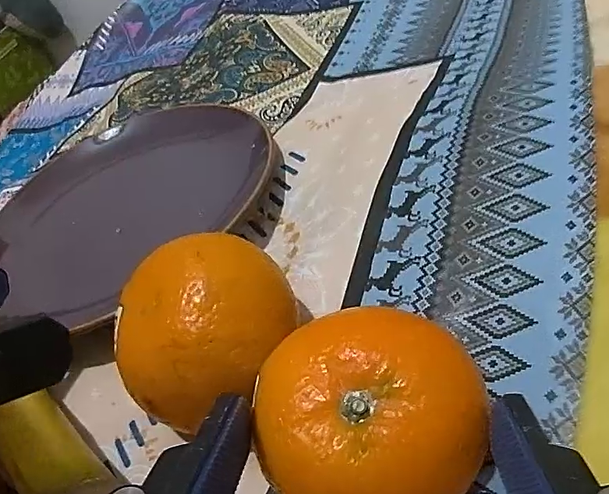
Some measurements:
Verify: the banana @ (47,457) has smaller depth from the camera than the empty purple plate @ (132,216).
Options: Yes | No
Yes
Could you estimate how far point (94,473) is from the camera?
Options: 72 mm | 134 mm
134 mm
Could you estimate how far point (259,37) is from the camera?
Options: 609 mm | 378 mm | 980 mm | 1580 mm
378 mm
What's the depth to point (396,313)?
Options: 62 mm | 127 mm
127 mm
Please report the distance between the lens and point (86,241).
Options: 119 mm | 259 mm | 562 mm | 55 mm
259 mm
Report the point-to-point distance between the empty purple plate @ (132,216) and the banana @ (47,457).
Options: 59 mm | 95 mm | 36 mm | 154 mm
154 mm
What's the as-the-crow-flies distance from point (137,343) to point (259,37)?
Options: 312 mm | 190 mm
312 mm
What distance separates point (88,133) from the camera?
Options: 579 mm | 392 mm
392 mm
